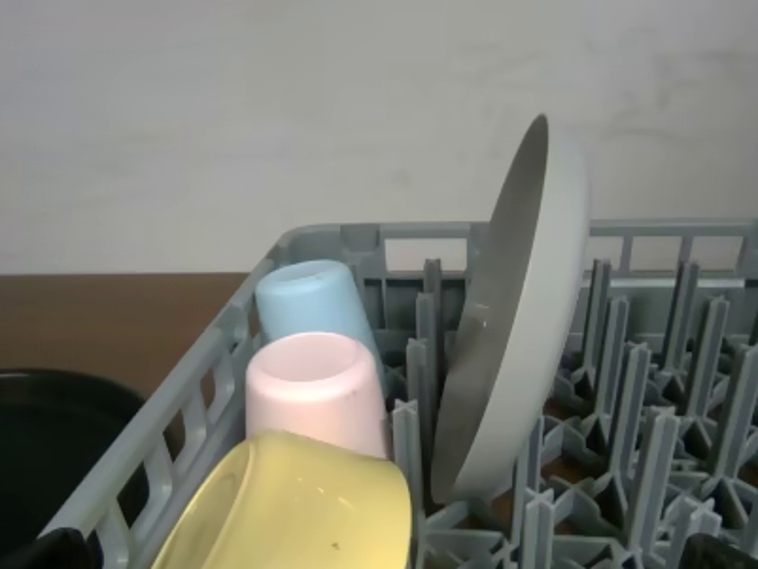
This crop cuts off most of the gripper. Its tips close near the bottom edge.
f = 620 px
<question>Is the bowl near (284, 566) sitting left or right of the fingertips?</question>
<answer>left</answer>
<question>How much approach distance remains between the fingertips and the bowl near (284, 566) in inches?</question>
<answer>2.0 inches</answer>
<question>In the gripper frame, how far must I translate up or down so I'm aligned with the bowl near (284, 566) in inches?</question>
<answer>down by 2.0 inches</answer>
